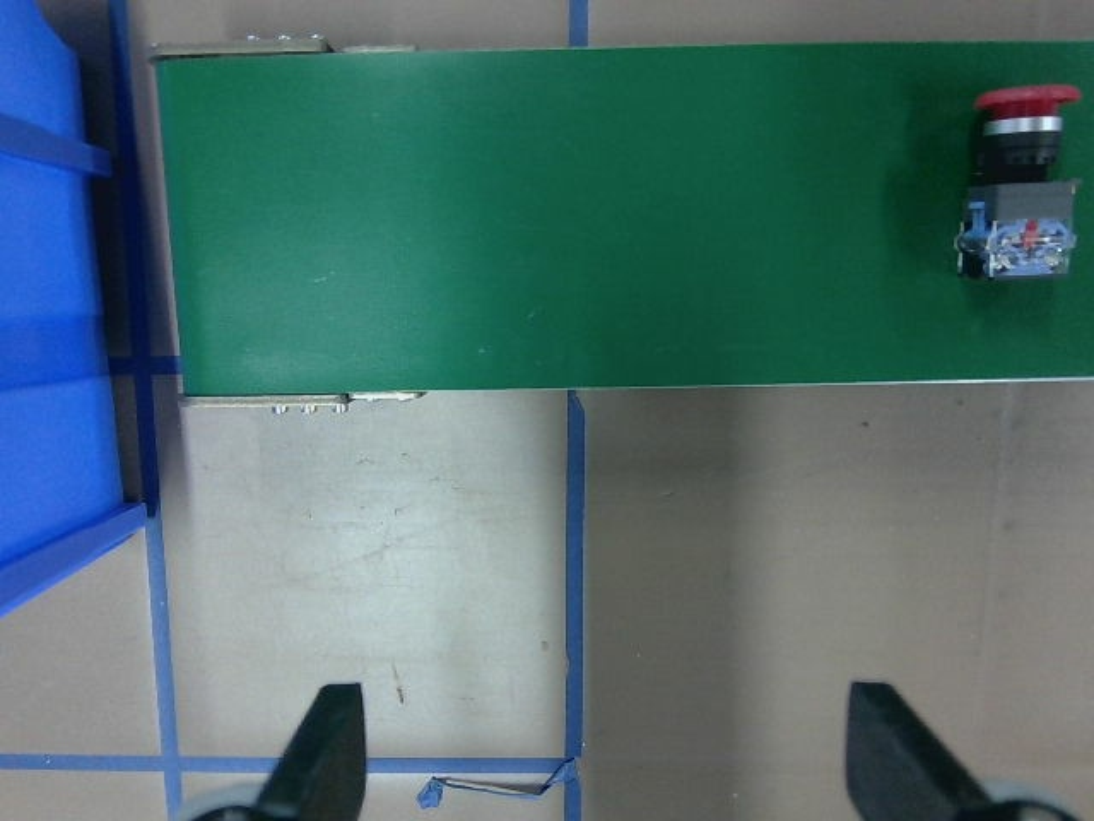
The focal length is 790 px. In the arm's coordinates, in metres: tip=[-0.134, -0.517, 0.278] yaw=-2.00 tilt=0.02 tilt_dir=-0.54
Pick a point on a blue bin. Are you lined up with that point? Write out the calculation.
Blue bin: pixel (65, 513)
Going straight down, the gripper lands at: (577, 467)
Gap right in the image: about -0.252 m
Gap up in the image: about -0.009 m
Image right, in the arm's axes = (cos(yaw), sin(yaw)) = (cos(-2.00), sin(-2.00)) = (-0.416, -0.909)
Image up, in the arm's axes = (-sin(yaw), cos(yaw)) = (0.909, -0.416)
Move = gap right * image right + gap up * image up = -0.252 * (-0.416, -0.909) + (-0.009) * (0.909, -0.416) = (0.097, 0.233) m
New position = tip + move = (-0.134, -0.517) + (0.097, 0.233) = (-0.037, -0.284) m
Distance to move = sqrt(0.097^2 + 0.233^2) = 0.252 m
Lined up (within 0.02 m)? 0.252 >= 0.02, so no
